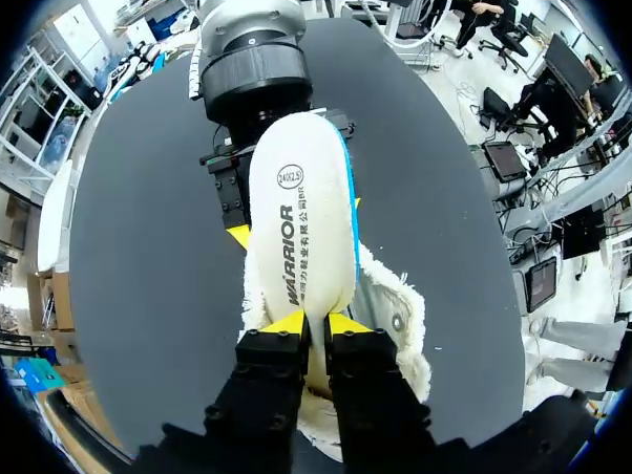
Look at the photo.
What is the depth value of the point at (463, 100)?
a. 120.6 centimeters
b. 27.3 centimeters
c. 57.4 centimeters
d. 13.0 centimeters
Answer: a
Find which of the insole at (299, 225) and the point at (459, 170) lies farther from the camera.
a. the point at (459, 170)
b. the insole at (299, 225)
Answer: a
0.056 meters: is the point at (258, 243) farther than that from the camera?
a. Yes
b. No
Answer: a
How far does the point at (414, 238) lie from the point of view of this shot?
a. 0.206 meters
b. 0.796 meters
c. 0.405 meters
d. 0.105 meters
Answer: a
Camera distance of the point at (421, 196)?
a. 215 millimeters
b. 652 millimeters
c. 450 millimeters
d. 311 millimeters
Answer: a
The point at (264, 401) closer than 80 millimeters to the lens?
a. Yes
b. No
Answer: a
